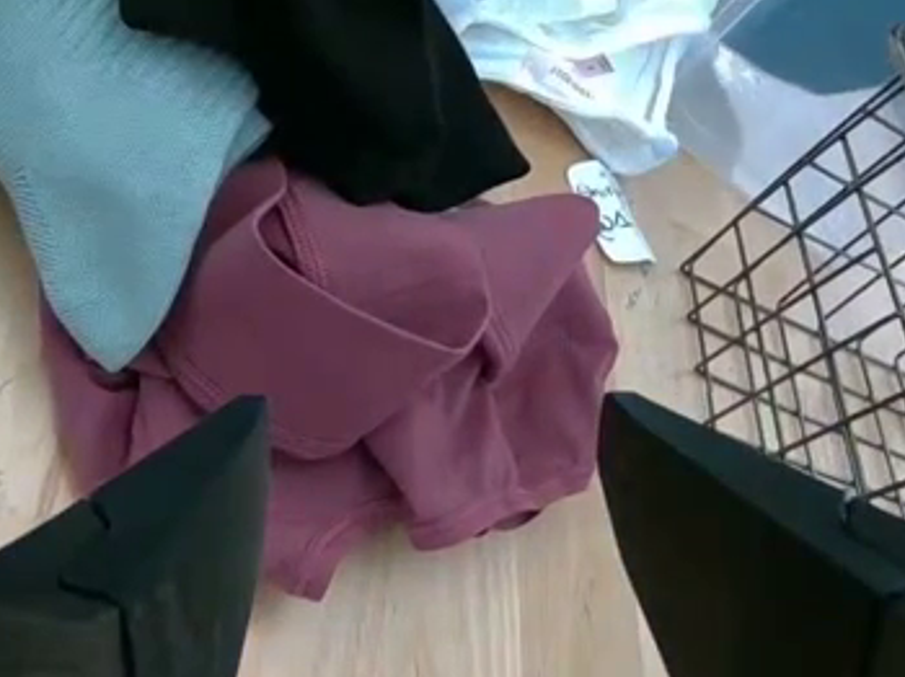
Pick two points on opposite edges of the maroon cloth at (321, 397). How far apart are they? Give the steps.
Real span: about 10.2 cm
Edge pixels: (298, 593), (345, 203)
Span in the image = sqrt((345 - 298)^2 + (593 - 203)^2) = 393 px
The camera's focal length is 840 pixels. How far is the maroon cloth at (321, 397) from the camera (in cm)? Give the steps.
Distance from the camera = focal length * real span / span in the image = 840 * 10.2 / 393 = 21.8 cm
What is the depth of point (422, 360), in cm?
19.3
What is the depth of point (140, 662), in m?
0.06
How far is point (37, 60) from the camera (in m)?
0.20
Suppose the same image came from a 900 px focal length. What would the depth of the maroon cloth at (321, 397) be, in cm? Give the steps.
Distance from the camera = focal length * real span / span in the image = 900 * 10.2 / 393 = 23.4 cm
